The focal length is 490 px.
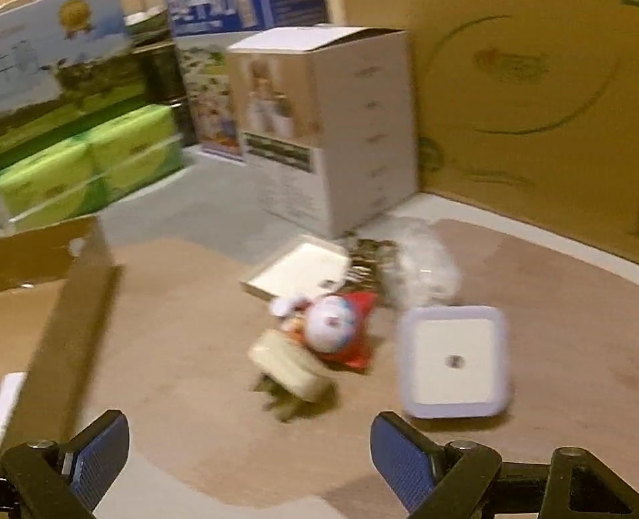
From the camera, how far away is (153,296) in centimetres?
42.7

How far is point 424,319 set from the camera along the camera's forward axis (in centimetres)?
28.5

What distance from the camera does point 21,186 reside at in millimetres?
516

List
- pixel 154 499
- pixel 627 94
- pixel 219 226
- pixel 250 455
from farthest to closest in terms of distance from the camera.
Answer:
pixel 219 226
pixel 627 94
pixel 250 455
pixel 154 499

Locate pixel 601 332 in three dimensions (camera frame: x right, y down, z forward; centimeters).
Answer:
(21.4, 5.0, 33.0)

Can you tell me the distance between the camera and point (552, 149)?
15.99 inches

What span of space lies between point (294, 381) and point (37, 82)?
52.6 cm

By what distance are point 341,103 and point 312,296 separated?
169mm

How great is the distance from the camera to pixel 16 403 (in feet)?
0.782

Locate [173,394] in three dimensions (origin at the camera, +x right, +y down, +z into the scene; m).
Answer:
(-0.099, 0.093, 0.324)

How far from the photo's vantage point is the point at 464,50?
0.420m

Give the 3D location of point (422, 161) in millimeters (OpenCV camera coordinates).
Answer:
(111, -105, 524)

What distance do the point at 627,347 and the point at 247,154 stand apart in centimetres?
40.1

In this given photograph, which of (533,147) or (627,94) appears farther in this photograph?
(533,147)

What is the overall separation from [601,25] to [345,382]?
1.106 ft

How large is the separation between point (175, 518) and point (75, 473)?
188mm

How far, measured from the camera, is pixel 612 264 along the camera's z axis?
39.6cm

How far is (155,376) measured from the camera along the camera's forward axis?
341 millimetres

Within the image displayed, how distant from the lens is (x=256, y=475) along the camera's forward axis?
26.5cm

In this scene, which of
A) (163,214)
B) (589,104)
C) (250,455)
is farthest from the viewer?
(163,214)

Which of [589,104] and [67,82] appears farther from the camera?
[67,82]

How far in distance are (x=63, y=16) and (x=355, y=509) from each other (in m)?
0.642

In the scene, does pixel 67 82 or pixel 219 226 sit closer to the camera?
pixel 219 226
